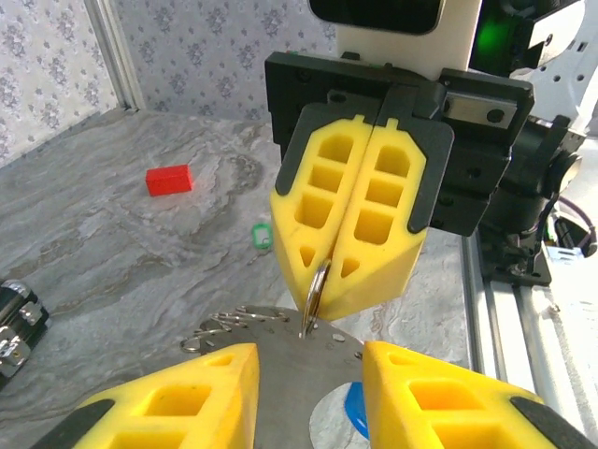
1. How much distance separates the camera from the spot at x=519, y=230?
A: 0.43 m
B: 0.64 m
A
2. How far off is the spot at x=500, y=219 from whoever took this picture?
A: 0.43 m
B: 0.94 m
A
3. Which of the spot at x=443, y=380 and the spot at x=477, y=245 is at the greater distance from the camera?
A: the spot at x=477, y=245
B: the spot at x=443, y=380
A
4. I need the actual distance from the spot at x=221, y=265 to the spot at x=383, y=412, not the on-screen one.
A: 0.67 m
B: 0.37 m
B
5. Which is nearer to the camera, would you say: the spot at x=133, y=291 or the spot at x=383, y=412?
A: the spot at x=133, y=291
B: the spot at x=383, y=412
B
6. Range to the spot at x=221, y=265?
A: 0.88 m
B: 3.76 m
C: 1.82 m
D: 0.42 m
D
7. Estimate the true distance between the spot at x=443, y=380 and the spot at x=500, y=219.
A: 0.81 m
B: 0.42 m
C: 0.21 m
B
